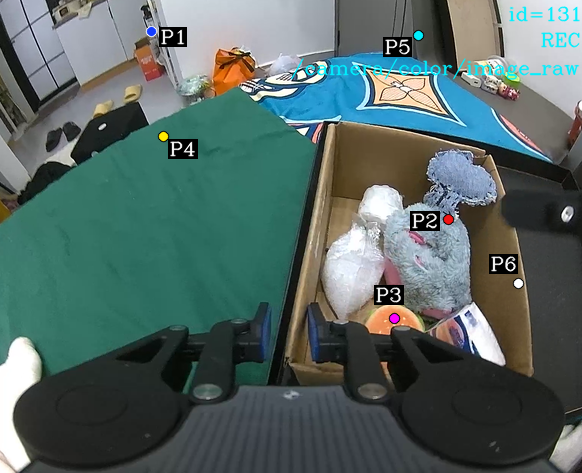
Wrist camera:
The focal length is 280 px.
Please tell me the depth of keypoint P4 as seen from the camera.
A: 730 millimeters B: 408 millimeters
B
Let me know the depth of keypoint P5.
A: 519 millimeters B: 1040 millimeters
A
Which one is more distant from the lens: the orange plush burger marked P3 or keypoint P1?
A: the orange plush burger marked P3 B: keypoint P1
B
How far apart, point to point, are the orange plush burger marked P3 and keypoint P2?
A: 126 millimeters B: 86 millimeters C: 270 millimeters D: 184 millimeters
B
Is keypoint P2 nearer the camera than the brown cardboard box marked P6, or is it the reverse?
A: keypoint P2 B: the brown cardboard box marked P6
B
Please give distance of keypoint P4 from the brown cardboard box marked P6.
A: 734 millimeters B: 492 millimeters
B
